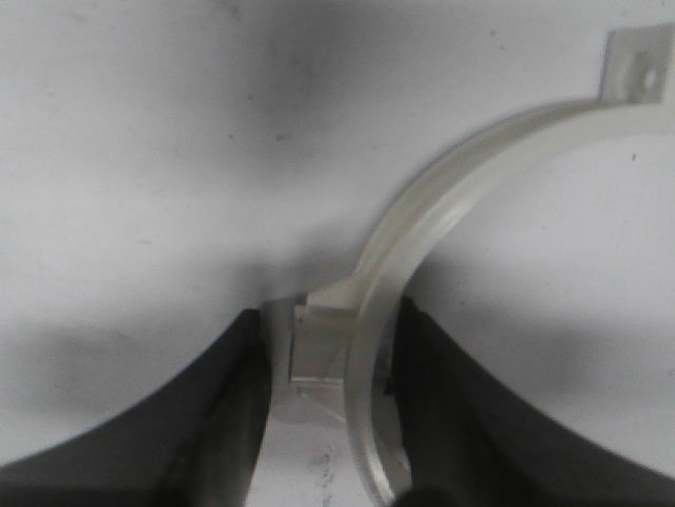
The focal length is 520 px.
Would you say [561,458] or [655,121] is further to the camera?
[655,121]

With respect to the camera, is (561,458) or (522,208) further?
(522,208)

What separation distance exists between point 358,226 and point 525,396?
0.215ft

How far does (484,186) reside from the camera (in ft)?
0.366

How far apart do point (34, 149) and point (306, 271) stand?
0.064 metres

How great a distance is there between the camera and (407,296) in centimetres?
12.6

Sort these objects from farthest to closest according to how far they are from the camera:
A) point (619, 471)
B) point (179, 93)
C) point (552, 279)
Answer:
1. point (552, 279)
2. point (179, 93)
3. point (619, 471)

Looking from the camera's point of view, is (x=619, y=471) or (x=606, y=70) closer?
(x=619, y=471)

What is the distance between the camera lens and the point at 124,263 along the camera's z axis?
0.387 ft

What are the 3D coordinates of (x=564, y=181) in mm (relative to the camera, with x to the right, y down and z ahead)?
(55, -12, 126)

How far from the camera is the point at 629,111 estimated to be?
11.4 cm

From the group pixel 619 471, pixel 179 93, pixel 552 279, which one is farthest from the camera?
pixel 552 279

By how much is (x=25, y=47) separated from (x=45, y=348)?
66 millimetres

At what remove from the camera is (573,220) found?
12.8 cm

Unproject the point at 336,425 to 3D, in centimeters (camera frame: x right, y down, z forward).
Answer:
(0.0, 5.0, 13.4)

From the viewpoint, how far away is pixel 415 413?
0.108 meters

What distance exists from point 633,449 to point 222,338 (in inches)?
4.74

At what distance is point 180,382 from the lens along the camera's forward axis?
0.087 m

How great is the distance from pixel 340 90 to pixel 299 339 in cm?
5.6

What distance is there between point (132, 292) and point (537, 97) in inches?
4.08

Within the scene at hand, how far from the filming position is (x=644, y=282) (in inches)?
5.30

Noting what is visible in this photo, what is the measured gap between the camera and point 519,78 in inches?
4.67

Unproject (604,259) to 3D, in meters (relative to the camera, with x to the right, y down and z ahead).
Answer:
(0.067, 0.007, 0.132)
